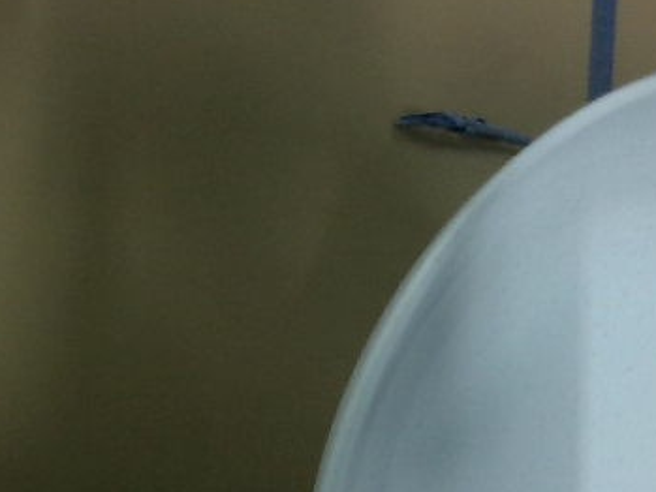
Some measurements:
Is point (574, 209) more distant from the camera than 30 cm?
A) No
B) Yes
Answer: A) No
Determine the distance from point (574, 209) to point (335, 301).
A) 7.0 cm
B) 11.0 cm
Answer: A) 7.0 cm
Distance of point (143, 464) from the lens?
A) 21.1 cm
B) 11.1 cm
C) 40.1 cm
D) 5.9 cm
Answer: A) 21.1 cm
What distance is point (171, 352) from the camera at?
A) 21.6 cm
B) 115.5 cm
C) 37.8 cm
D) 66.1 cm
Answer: A) 21.6 cm
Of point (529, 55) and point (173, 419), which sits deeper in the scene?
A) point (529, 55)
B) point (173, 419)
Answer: A) point (529, 55)
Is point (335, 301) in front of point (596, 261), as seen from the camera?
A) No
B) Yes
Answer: A) No
